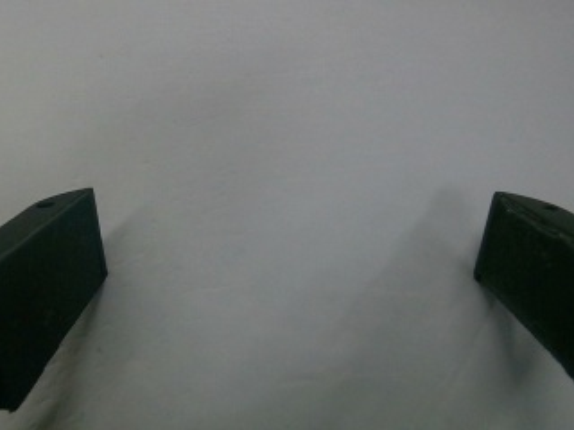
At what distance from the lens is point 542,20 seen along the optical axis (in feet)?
0.472

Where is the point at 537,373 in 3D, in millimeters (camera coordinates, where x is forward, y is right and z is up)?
(93, 58, -37)

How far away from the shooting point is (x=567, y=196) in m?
0.114

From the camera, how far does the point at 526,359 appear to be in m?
0.094

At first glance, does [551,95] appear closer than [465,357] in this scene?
No

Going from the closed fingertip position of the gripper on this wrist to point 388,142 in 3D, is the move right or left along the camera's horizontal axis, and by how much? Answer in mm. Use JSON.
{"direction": "right", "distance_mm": 26}

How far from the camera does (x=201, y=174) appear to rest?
10.8 cm

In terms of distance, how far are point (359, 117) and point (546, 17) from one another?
8.6 cm

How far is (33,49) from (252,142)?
8.0 cm

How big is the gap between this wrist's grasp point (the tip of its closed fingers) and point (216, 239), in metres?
0.025

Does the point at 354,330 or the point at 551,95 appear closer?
the point at 354,330

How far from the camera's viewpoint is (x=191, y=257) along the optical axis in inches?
3.85

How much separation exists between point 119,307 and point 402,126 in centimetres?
9.4

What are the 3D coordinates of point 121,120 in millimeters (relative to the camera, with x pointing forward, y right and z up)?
(113, -49, 28)

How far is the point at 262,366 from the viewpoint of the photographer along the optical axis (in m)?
0.088

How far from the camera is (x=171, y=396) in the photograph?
0.084 meters

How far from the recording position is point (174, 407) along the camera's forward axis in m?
0.084

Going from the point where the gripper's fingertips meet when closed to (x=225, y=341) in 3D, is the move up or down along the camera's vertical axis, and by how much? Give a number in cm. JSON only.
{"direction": "down", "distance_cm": 2.7}

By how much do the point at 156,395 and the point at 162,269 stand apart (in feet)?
0.094

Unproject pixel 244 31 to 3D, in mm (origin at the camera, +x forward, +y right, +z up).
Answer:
(131, -15, 63)

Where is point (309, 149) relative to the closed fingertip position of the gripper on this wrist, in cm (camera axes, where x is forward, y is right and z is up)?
(0.2, 0.3, 2.1)

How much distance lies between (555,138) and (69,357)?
0.483ft

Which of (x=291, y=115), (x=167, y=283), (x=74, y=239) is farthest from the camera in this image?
(x=291, y=115)

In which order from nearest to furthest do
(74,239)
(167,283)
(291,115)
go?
(74,239)
(167,283)
(291,115)

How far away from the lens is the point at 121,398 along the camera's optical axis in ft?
0.273

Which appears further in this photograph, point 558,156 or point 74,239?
point 558,156

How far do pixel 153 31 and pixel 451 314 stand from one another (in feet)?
0.411
